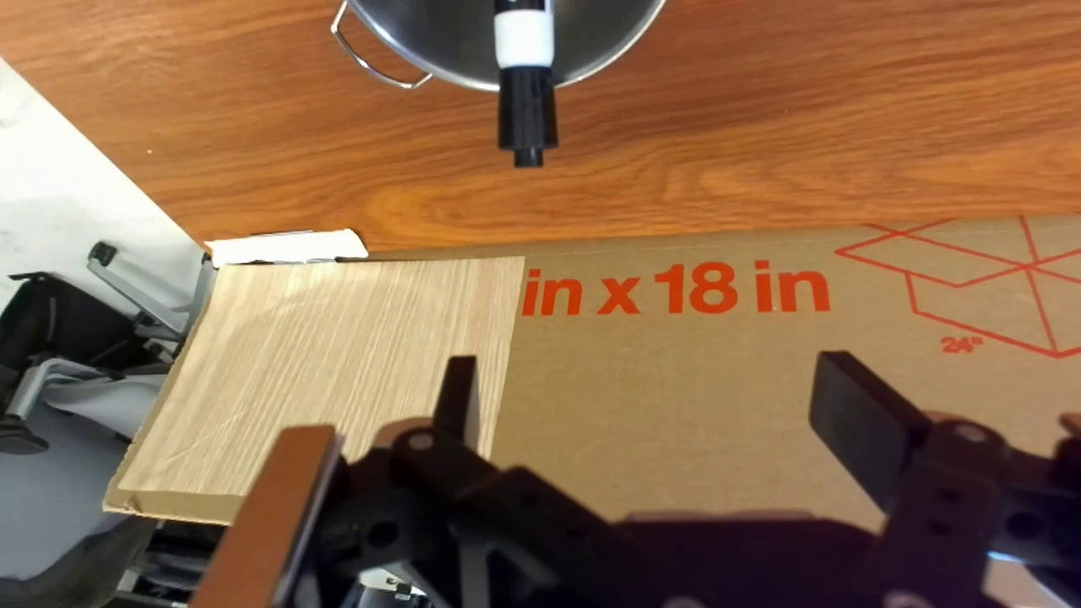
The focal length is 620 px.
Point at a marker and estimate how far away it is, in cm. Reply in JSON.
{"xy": [516, 116], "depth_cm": 16.6}
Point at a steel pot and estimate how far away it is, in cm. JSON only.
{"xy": [437, 32], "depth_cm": 19.6}
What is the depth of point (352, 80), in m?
0.284
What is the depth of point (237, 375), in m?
0.381
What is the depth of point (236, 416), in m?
0.362
